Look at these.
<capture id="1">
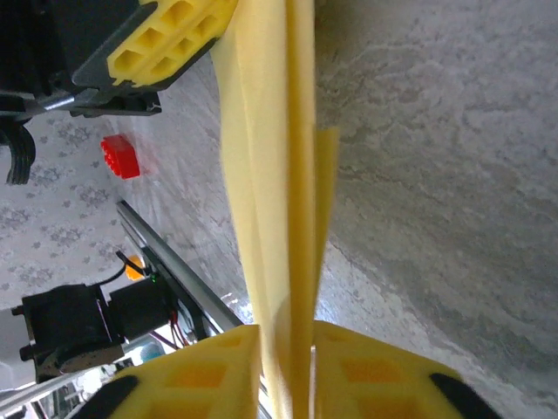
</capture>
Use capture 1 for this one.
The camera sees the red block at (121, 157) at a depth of 35.9 cm.
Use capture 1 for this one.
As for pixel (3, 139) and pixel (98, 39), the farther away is pixel (3, 139).
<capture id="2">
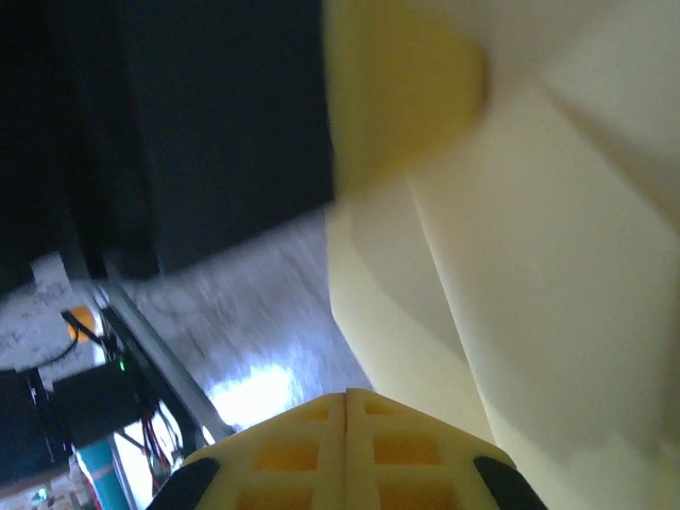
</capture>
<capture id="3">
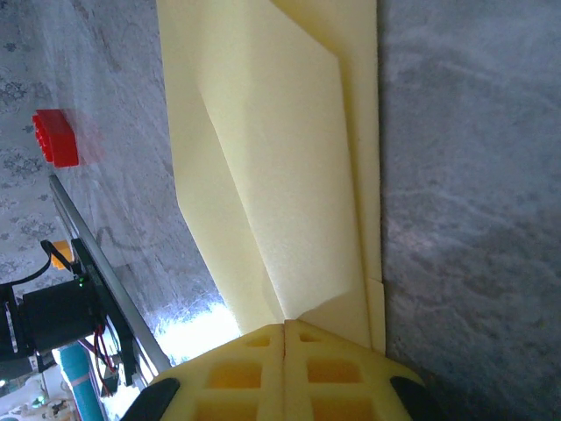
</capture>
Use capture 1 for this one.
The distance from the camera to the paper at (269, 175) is 10.0 cm.
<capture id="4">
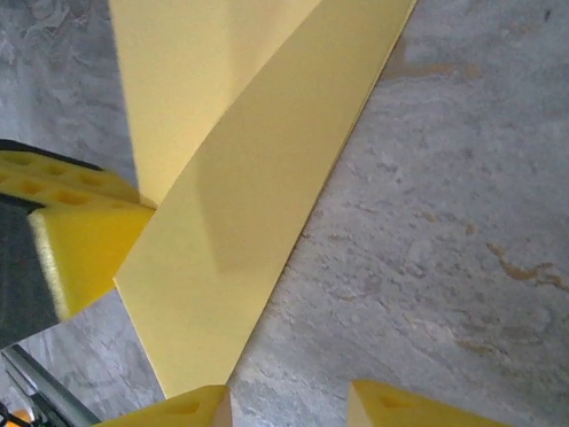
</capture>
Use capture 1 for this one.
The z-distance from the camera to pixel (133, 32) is 10.6 cm.
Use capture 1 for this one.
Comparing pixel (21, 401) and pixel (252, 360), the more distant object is pixel (21, 401).
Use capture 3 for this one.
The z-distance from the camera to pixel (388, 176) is 6.3 cm.
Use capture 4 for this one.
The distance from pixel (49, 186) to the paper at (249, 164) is 6.6 cm.
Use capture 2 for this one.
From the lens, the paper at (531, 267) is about 8.6 cm away.
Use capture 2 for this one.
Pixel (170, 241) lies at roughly 7.0 cm from the camera.
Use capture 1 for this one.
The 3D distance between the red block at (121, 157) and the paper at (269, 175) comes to 31.0 cm.
